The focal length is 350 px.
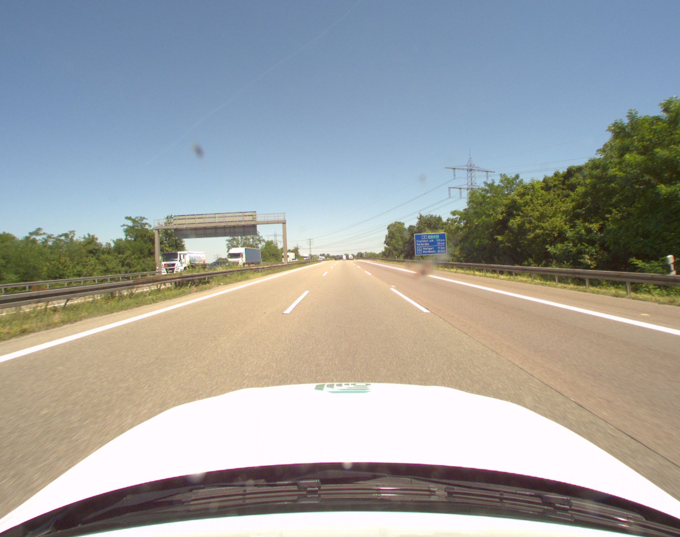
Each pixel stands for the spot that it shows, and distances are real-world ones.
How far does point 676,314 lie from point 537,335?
14.7ft

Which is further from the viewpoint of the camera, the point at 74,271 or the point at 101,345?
the point at 74,271

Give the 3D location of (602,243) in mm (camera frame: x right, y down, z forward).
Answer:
(15375, -1485, 20298)

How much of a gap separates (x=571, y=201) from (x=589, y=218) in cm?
512

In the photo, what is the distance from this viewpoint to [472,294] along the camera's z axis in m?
12.6

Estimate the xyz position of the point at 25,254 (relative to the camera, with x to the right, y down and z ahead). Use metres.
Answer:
(-27.77, -1.28, 30.32)

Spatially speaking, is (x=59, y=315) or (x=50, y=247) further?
(x=50, y=247)

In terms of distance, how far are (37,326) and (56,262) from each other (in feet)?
122

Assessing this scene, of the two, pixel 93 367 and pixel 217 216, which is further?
pixel 217 216

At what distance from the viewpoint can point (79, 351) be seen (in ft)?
19.3

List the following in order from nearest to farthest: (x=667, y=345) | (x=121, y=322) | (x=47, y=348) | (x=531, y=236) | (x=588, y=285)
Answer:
(x=667, y=345), (x=47, y=348), (x=121, y=322), (x=588, y=285), (x=531, y=236)

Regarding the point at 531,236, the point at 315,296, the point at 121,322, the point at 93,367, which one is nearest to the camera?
the point at 93,367

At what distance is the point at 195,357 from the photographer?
533 cm

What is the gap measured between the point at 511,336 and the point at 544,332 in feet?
2.66

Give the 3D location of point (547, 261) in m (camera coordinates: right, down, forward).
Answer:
(14.33, -0.53, 23.98)

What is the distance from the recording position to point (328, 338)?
6436mm

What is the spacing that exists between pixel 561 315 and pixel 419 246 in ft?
137

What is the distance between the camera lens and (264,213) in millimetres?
50270

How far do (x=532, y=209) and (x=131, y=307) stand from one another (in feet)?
85.6

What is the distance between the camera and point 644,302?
384 inches

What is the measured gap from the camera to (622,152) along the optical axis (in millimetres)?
16361

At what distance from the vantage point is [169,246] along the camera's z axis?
5909cm

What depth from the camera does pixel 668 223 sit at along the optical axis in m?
14.5
